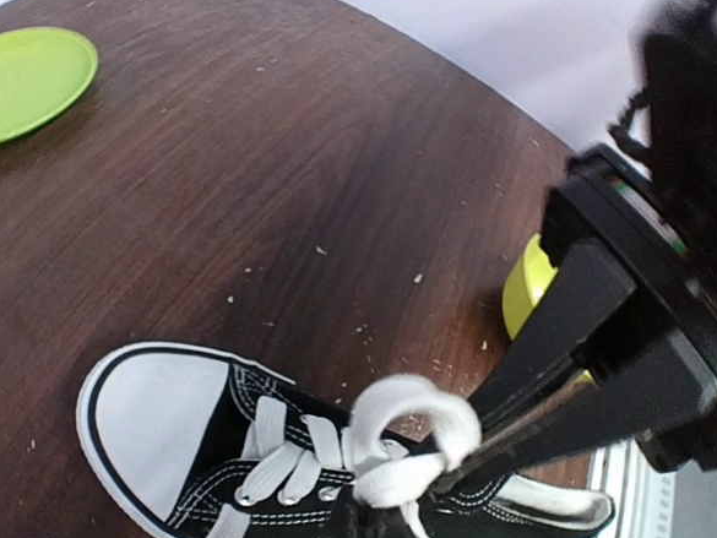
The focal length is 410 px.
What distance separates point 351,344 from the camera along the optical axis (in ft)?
0.76

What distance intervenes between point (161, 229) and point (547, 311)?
0.21m

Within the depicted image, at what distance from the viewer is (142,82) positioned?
0.28m

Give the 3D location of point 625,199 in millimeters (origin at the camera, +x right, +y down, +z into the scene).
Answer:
(75, -20, 98)

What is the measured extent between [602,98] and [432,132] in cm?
33.3

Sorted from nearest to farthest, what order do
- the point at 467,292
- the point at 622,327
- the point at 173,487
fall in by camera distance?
the point at 622,327, the point at 173,487, the point at 467,292

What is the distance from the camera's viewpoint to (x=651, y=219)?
0.304 ft

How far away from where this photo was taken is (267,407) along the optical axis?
148 mm

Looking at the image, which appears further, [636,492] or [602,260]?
[636,492]

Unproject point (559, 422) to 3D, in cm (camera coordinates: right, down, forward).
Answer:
(4.7, 3.5, 8.3)

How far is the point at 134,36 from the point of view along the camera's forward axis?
30.4 centimetres

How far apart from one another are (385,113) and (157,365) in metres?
0.30

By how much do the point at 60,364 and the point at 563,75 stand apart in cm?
63.9

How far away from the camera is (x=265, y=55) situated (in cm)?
34.9

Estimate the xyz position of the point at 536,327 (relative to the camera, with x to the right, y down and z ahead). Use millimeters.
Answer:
(45, 15, 97)

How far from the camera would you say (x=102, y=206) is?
0.21 m

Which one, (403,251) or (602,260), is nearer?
(602,260)

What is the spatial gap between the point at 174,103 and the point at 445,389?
0.28 m

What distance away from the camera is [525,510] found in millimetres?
155

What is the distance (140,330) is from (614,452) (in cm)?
34.5

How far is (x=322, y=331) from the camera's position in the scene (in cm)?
22.9

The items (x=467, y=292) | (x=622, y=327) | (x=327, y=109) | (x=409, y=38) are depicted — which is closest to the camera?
(x=622, y=327)

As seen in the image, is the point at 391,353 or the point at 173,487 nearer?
the point at 173,487
